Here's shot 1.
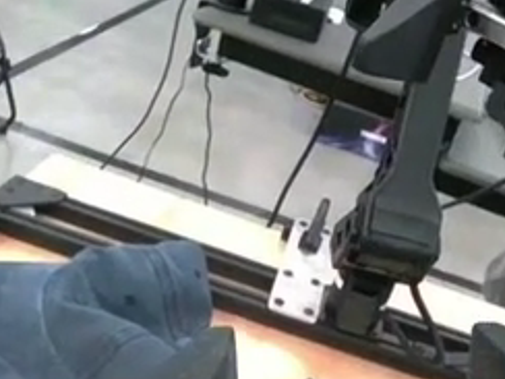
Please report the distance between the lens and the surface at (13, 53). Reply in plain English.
About 347.2cm from the camera.
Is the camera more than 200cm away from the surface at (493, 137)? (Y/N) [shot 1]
N
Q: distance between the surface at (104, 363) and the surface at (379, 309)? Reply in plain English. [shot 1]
That's roughly 28.2cm.
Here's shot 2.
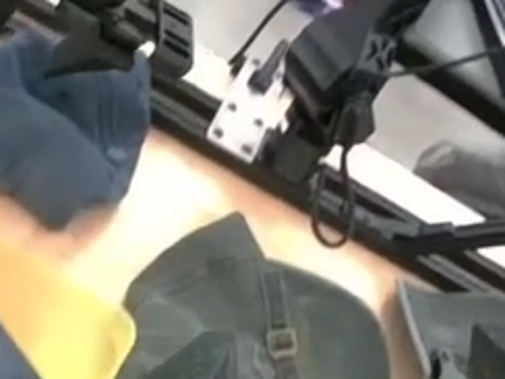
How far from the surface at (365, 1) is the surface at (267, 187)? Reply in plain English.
About 19.2cm.
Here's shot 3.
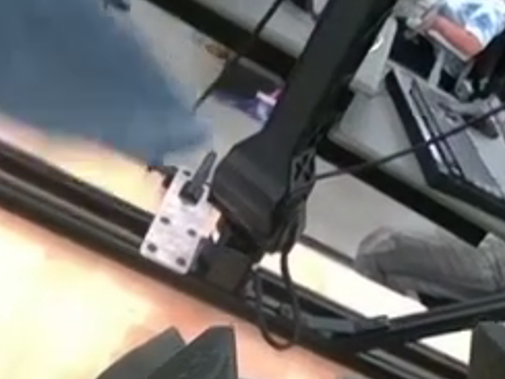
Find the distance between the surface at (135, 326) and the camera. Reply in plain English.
The surface at (135, 326) sits about 58.3cm away.
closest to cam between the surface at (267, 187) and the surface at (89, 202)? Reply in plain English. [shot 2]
The surface at (89, 202) is closest.
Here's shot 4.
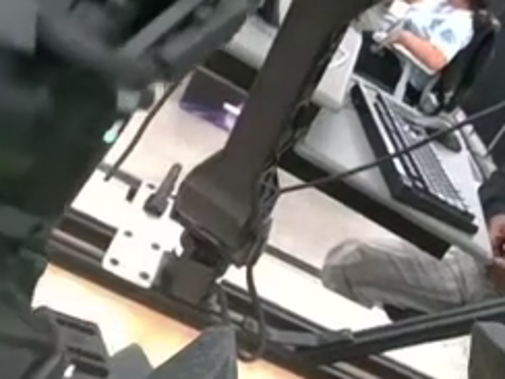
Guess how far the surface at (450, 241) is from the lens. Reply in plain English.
It's roughly 104.3cm from the lens.
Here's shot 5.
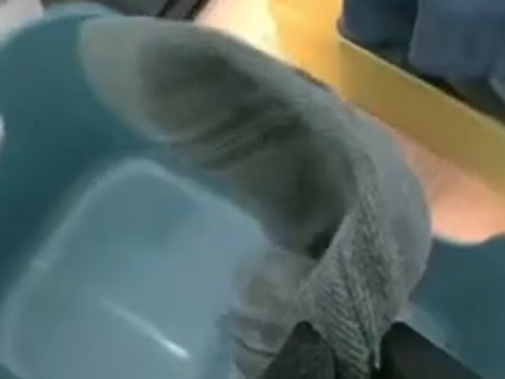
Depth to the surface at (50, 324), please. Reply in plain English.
37.1cm, roughly.
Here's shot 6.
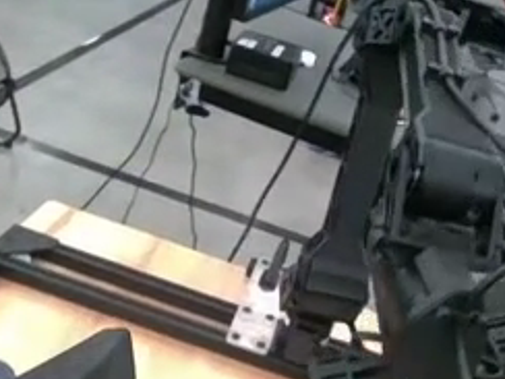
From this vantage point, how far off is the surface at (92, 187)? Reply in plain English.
279.8cm from the camera.
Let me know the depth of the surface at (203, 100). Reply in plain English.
Maybe 122.3cm.
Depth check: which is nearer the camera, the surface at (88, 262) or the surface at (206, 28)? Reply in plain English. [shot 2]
The surface at (88, 262), by the look of it.
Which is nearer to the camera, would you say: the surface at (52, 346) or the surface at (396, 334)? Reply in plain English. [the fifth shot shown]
It's the surface at (396, 334).
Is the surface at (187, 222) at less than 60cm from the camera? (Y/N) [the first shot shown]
N
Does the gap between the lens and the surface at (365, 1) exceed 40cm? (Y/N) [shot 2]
Y
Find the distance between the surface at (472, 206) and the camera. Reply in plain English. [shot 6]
45.6cm from the camera.
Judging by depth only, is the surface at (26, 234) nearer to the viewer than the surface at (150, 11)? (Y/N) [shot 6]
Y
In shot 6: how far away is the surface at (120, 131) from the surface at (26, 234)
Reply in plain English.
Estimated: 249.8cm.
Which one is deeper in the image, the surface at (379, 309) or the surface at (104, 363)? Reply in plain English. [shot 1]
The surface at (379, 309).
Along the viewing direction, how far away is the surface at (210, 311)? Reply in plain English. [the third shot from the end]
It's about 66.4cm away.
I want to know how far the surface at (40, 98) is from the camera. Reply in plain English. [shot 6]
That's 340.9cm.
